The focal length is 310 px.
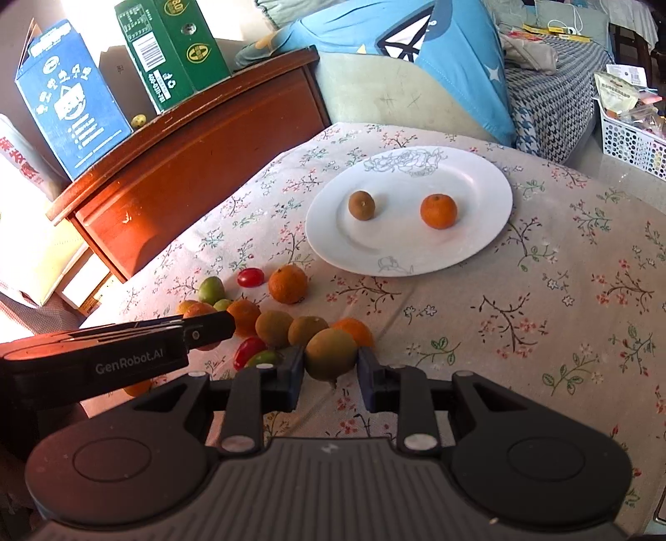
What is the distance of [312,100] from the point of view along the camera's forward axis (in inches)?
18.94

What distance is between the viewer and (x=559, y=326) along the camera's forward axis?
164 millimetres

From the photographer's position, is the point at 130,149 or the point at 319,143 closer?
the point at 130,149

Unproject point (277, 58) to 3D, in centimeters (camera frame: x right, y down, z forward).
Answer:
(-8.0, -34.4, 39.0)

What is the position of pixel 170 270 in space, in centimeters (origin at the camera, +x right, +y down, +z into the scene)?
(-20.8, -1.2, 37.4)

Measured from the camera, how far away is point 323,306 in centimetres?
24.8

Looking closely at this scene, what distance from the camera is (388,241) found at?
0.265 m

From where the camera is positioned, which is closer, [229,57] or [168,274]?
[168,274]

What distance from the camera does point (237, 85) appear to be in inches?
14.89

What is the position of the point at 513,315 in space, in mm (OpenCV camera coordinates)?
(127, 24, 184)

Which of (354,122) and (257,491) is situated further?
(354,122)

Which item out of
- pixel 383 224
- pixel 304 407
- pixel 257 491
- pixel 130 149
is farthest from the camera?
pixel 130 149

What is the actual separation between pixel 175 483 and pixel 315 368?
0.303 ft

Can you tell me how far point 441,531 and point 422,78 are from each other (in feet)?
1.411

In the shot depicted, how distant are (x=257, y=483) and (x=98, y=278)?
0.614 m

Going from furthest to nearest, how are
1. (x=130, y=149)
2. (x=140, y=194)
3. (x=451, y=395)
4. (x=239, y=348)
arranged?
(x=140, y=194)
(x=130, y=149)
(x=239, y=348)
(x=451, y=395)

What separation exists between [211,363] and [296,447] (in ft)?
0.696

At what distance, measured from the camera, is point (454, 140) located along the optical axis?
33.6 centimetres

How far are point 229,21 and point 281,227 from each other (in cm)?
74.3

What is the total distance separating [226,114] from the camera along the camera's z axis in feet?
1.321

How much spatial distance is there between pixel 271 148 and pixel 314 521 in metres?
0.518

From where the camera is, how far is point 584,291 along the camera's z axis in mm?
170

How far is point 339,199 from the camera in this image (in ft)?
1.079
